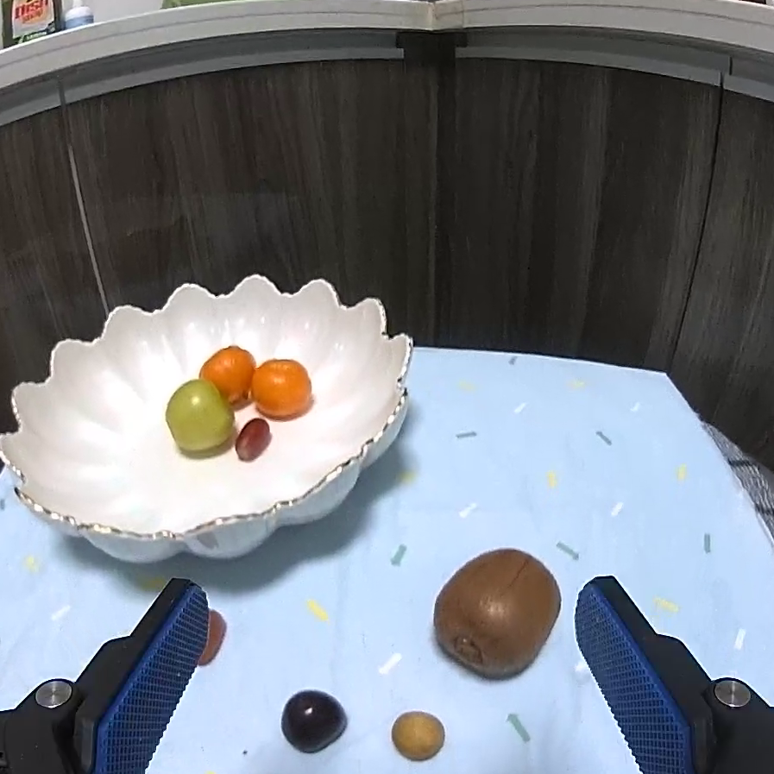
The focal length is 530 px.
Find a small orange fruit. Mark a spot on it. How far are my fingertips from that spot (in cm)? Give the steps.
Where the fingertips would meet: pixel (394, 583), depth ≈ 12.9 cm
Small orange fruit: pixel (280, 389), depth ≈ 36.7 cm
Forward = object depth - fingertip depth = 36.7 - 12.9 = 23.8 cm
Right of the fingertips ≈ -7.8 cm
Down from the fingertips ≈ -7.0 cm
Straight-line distance = √(forward² + right² + down²) = √(23.8² + (-7.8)² + (-7.0)²) = 26.0 cm
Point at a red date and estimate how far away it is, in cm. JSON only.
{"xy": [255, 436], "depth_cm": 34.7}
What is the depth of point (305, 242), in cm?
60.5
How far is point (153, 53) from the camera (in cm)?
38.5
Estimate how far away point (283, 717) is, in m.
0.206
